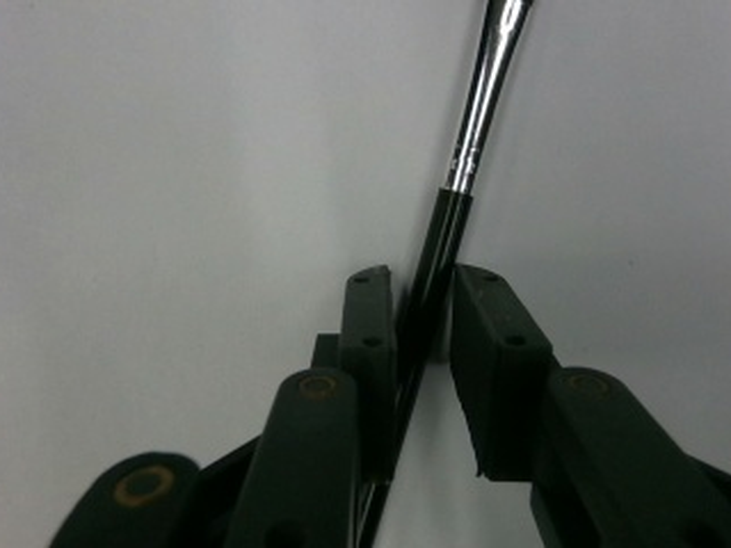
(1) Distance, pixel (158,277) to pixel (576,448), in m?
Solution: 0.113
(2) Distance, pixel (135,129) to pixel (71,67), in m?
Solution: 0.023
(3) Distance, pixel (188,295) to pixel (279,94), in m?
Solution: 0.059
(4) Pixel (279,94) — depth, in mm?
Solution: 131
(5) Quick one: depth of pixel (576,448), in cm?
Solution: 6.1
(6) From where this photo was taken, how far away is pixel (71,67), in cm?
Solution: 13.3
